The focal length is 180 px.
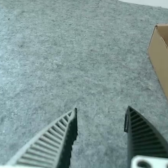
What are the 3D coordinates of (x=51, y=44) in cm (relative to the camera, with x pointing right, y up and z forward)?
(-6.2, 7.4, 33.8)

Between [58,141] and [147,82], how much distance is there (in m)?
0.225

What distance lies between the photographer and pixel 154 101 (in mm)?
265

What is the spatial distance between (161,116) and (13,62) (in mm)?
254

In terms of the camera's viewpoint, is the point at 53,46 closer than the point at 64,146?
No

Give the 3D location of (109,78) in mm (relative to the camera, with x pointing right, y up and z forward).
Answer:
(42, 9, 286)

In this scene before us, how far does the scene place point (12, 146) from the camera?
22.5cm

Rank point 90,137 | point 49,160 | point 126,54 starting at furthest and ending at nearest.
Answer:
point 126,54, point 90,137, point 49,160

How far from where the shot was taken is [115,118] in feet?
0.803

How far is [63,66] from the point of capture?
30.3 cm

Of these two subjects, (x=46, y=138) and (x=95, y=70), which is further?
(x=95, y=70)

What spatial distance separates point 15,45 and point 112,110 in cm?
22.0

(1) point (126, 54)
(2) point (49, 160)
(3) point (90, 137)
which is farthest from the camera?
(1) point (126, 54)

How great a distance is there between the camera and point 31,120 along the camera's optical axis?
0.806 ft

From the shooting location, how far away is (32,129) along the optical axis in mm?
238

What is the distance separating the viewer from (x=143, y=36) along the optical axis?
0.360 m

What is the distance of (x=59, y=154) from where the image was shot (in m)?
0.091

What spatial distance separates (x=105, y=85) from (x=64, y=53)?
0.329 feet

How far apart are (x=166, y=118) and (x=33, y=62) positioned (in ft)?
0.752

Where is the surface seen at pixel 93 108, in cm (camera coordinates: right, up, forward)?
(1.3, -3.5, 25.4)

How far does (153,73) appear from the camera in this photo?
0.985 ft

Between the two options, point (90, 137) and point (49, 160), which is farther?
point (90, 137)

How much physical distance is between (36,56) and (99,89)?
13.2 cm
